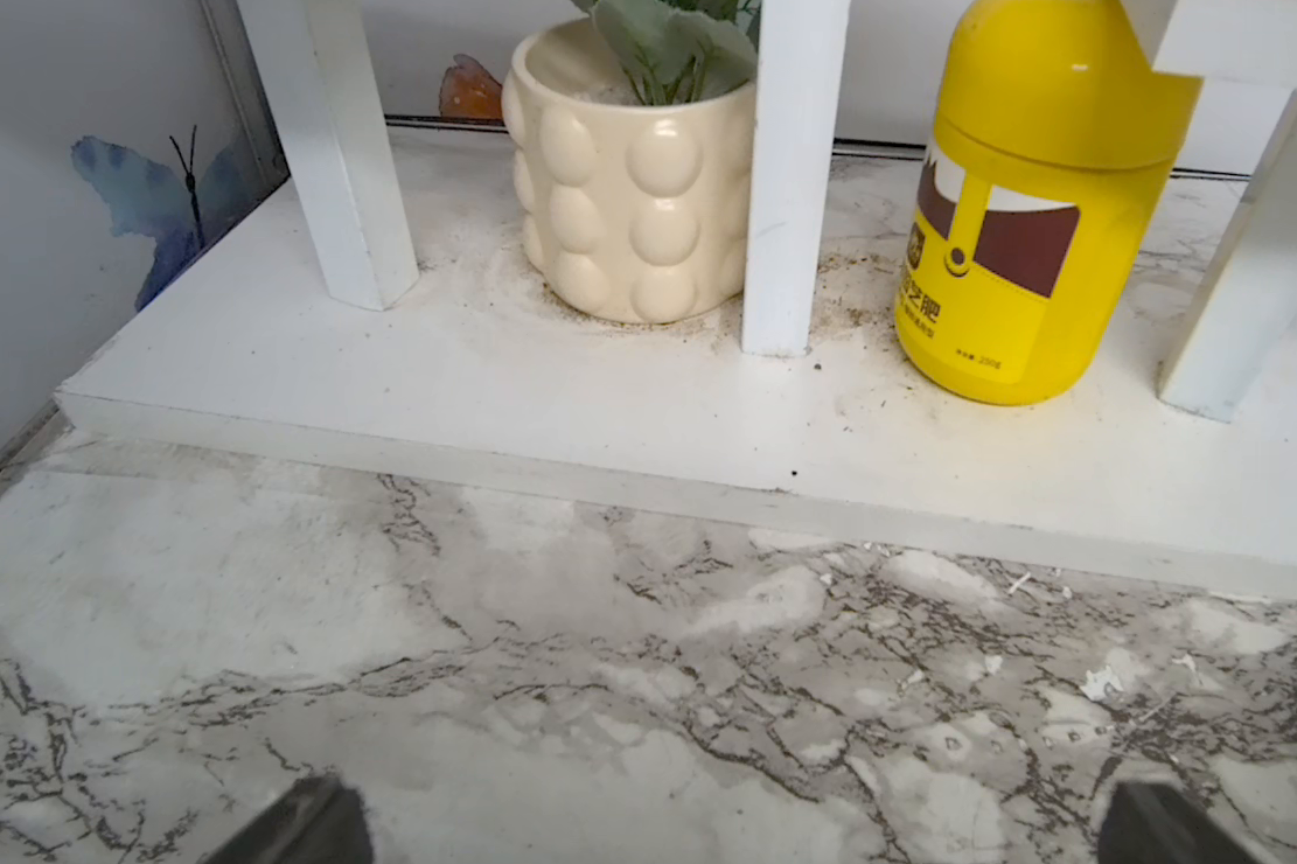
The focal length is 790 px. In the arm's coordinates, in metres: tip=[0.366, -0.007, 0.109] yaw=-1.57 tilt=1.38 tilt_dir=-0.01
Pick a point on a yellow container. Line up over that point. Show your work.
Yellow container: pixel (1058, 141)
Spot straight below the gripper: below the image
Offset right in the image ~ 0.090 m
Offset up in the image ~ 0.163 m
Image right, in the arm's axes = (cos(yaw), sin(yaw)) = (cos(-1.57), sin(-1.57)) = (0.001, -1.000)
Image up, in the arm's axes = (-sin(yaw), cos(yaw)) = (1.000, 0.001)
Move = offset right * image right + offset up * image up = 0.090 * (0.001, -1.000) + 0.163 * (1.000, 0.001) = (0.163, -0.090) m
New position = tip + move = (0.366, -0.007) + (0.163, -0.090) = (0.529, -0.097) m
Distance to move = sqrt(0.163**2 + (-0.090)**2) = 0.186 m
Lined up before moving (within 0.02 m)? 0.186 >= 0.02, so no
